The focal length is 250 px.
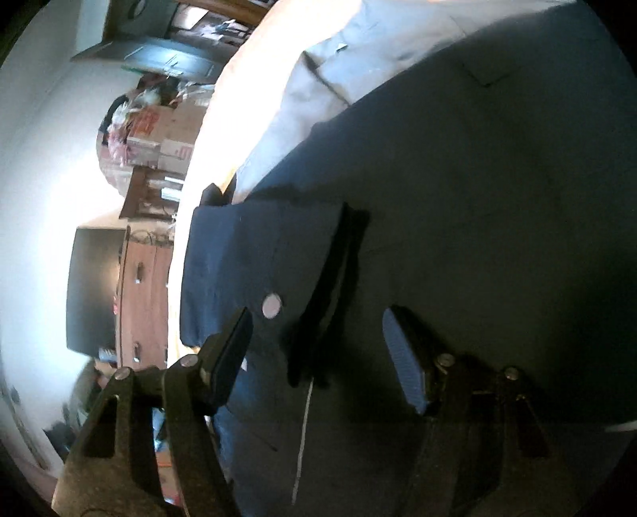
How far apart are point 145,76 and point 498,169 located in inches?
102.97

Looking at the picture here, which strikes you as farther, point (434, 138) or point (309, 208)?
point (309, 208)

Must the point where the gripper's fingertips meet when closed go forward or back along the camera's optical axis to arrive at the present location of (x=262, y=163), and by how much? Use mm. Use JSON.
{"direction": "forward", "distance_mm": 115}

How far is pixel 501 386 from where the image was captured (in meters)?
0.05

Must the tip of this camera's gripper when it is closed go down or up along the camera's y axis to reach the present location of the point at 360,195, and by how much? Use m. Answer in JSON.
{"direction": "up", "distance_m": 0.068}

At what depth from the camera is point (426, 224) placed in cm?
10.2

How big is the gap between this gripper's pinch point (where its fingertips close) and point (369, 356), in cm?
3.6

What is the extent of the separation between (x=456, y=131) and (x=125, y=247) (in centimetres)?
161.2

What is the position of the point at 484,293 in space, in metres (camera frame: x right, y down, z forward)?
(0.069, 0.017, 0.079)

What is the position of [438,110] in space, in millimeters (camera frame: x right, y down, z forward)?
(64, -73, 98)

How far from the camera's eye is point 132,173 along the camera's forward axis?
1392mm

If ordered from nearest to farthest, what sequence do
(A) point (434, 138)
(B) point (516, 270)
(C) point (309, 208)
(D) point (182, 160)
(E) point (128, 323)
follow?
(B) point (516, 270)
(A) point (434, 138)
(C) point (309, 208)
(E) point (128, 323)
(D) point (182, 160)

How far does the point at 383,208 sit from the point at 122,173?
2054 mm

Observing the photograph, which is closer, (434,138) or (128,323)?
(434,138)

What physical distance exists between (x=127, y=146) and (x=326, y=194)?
6.237 feet

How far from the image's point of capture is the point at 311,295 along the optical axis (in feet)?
0.45

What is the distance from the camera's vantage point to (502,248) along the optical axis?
0.08 m

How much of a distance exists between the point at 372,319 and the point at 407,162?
0.08 m

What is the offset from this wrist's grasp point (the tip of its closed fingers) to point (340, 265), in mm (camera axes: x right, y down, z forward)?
(14, -29, 7)

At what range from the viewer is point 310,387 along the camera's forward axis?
13.9cm

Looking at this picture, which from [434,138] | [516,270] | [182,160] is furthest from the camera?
[182,160]

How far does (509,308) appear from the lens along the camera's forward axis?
0.07 m

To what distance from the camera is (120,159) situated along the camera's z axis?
4.262ft

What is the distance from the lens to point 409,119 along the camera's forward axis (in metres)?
0.11

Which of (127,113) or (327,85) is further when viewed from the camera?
(127,113)

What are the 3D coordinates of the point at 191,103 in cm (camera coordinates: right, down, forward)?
(-98.6, -119.1, 150.0)

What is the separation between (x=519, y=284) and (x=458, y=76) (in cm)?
10.9
